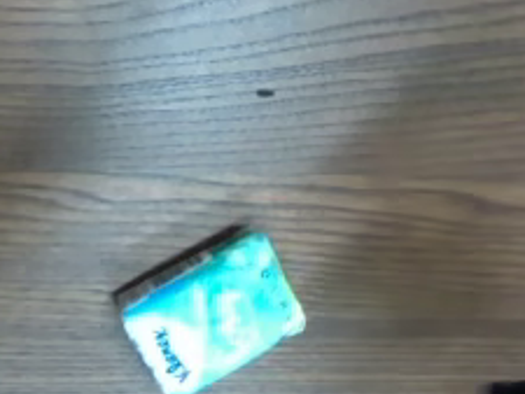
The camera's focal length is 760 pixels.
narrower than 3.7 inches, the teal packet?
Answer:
yes
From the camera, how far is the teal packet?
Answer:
Roughly 13.4 inches.
